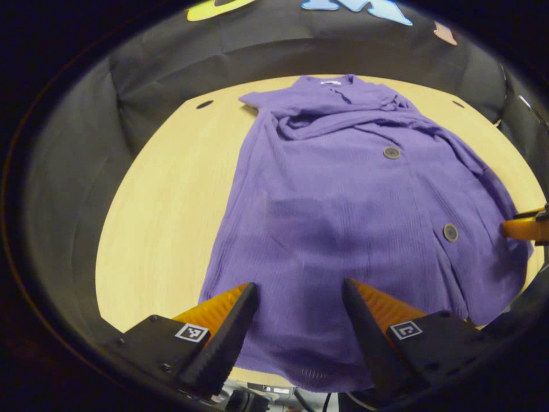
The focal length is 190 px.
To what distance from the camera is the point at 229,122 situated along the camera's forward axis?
0.34 m

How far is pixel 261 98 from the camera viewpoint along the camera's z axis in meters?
0.32

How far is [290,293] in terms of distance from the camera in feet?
0.46

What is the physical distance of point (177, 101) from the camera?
1.905 ft

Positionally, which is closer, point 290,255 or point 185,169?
point 290,255

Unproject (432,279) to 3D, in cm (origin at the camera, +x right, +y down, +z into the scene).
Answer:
(14.3, 7.8, 10.8)

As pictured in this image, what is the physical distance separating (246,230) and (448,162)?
11.82 inches

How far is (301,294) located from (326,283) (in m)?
0.03

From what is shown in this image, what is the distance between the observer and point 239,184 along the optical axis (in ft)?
0.70

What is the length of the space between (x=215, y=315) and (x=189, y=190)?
20.9 cm

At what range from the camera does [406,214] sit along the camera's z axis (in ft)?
0.50

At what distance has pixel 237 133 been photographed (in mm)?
306

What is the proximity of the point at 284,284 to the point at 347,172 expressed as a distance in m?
0.16

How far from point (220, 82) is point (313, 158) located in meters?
0.60

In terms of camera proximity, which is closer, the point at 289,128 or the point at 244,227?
the point at 244,227

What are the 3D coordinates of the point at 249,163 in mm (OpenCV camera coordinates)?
(-33, -60, 225)

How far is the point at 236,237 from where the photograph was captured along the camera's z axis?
18.2 cm

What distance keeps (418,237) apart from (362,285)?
0.274ft

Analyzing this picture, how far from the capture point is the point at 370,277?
0.13 metres

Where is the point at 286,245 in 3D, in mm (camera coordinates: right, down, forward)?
(11, 41, 166)

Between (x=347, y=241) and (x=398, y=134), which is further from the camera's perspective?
(x=398, y=134)
